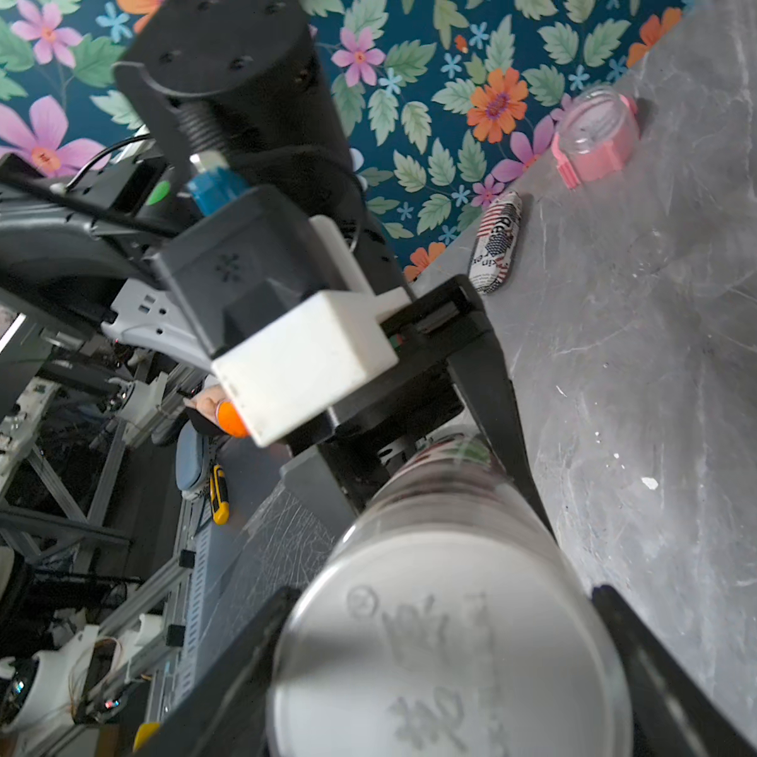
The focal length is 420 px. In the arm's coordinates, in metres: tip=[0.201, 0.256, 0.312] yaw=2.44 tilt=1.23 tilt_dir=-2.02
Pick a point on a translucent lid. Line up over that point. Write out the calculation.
Translucent lid: pixel (446, 655)
Spot straight below the gripper: (434, 610)
Gap right in the picture ≈ 0.016 m
Gap up in the picture ≈ -0.011 m
Picture right, in the arm's axes = (cos(yaw), sin(yaw)) = (cos(2.44), sin(2.44)) = (-0.764, 0.645)
Picture up, in the arm's axes = (-sin(yaw), cos(yaw)) = (-0.645, -0.764)
Move = gap right * picture right + gap up * picture up = 0.016 * (-0.764, 0.645) + (-0.011) * (-0.645, -0.764) = (-0.005, 0.019) m
Target = tip + move = (0.201, 0.256) + (-0.005, 0.019) = (0.196, 0.275) m
Distance to move = sqrt((-0.005)^2 + 0.019^2) = 0.01965 m
Already lined up (within 0.02 m)? 0.01965 < 0.02, so yes
